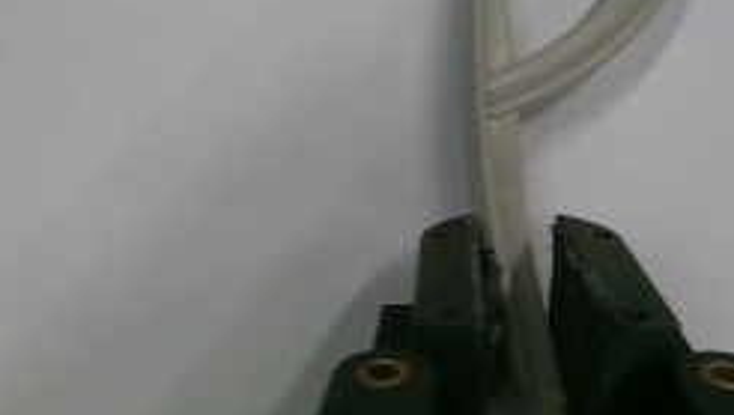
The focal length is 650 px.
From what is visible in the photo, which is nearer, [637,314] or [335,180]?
[637,314]

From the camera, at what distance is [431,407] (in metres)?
0.06

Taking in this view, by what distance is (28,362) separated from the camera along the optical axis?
0.407 ft

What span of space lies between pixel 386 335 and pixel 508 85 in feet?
0.20

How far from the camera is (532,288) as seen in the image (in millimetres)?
94

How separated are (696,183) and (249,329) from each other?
3.57 inches

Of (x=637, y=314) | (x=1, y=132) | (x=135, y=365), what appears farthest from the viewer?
(x=1, y=132)

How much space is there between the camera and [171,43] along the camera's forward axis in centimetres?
15.1

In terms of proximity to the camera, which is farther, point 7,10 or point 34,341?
point 7,10

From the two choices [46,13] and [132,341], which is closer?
[132,341]

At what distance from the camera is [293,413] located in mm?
114

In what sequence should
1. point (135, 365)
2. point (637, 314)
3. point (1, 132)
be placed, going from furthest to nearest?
1. point (1, 132)
2. point (135, 365)
3. point (637, 314)

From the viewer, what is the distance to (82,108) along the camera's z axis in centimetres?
14.6

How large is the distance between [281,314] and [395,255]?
0.077 ft

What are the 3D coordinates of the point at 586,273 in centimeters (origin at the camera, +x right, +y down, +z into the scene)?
(2.8, 0.8, 7.9)

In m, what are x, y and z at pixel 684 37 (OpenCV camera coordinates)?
(0.070, -0.038, 0.136)

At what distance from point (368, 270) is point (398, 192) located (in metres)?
0.02

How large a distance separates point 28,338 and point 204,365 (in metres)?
0.03

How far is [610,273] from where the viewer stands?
79mm

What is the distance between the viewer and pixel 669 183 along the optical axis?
12.2 cm

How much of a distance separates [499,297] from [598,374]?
0.076 feet

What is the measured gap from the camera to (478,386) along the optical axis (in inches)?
2.86

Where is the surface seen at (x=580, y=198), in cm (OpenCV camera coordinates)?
(4.2, -0.2, 12.3)
